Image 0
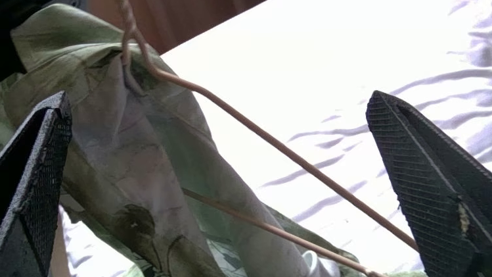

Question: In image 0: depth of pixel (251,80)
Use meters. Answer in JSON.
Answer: {"result_m": 0.805}

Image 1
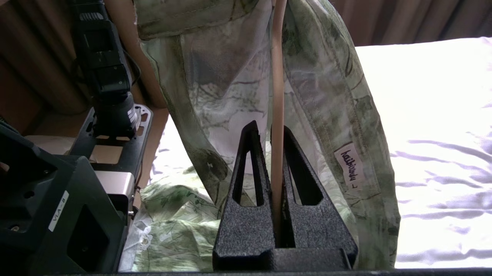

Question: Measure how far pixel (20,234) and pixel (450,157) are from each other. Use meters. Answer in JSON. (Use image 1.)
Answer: {"result_m": 0.662}

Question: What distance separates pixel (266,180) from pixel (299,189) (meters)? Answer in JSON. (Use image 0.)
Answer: {"result_m": 0.048}

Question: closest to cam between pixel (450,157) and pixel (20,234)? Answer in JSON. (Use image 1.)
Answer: {"result": "pixel (20,234)"}

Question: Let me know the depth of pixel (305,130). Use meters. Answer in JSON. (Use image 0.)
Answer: {"result_m": 0.688}

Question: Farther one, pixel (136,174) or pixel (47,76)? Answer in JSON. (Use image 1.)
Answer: {"result": "pixel (47,76)"}

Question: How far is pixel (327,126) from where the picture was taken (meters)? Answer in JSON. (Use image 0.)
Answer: {"result_m": 0.683}

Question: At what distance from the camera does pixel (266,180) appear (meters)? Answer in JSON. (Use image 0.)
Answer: {"result_m": 0.622}

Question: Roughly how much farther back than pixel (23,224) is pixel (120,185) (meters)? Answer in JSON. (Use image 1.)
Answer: {"result_m": 0.291}

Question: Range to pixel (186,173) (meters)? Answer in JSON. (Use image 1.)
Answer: {"result_m": 0.518}

